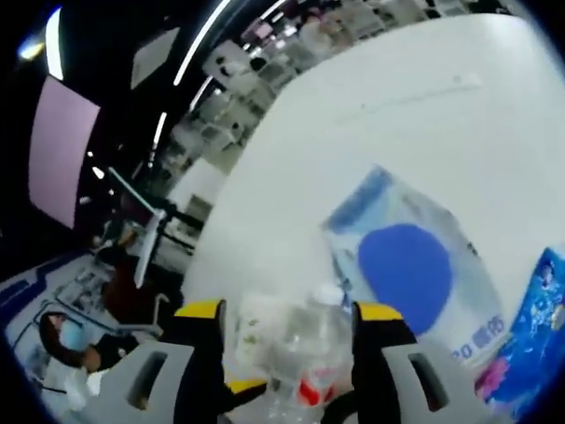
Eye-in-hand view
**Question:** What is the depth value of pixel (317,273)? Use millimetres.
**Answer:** approximately 224 millimetres

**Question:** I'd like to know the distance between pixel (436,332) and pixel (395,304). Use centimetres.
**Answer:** approximately 4.8 centimetres

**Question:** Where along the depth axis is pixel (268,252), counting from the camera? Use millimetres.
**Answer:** approximately 312 millimetres

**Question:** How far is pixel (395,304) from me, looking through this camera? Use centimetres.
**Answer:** approximately 13.3 centimetres

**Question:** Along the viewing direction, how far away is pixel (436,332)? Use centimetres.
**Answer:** approximately 9.9 centimetres

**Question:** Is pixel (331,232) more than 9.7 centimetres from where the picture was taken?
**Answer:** yes

